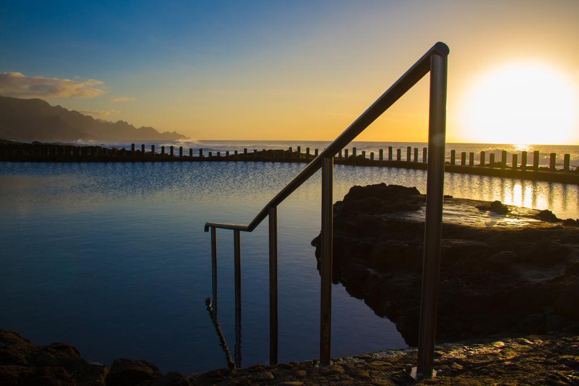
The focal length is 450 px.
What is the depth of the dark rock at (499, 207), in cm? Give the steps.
Opposite edges: (489, 204), (508, 210)
Real span ≈ 38.4 cm
Apparent span = √((508 - 489)² + (210 - 204)²) = 20 px
Depth = focal length · real span / apparent span = 450 · 38.4 / 20 = 864.0 cm
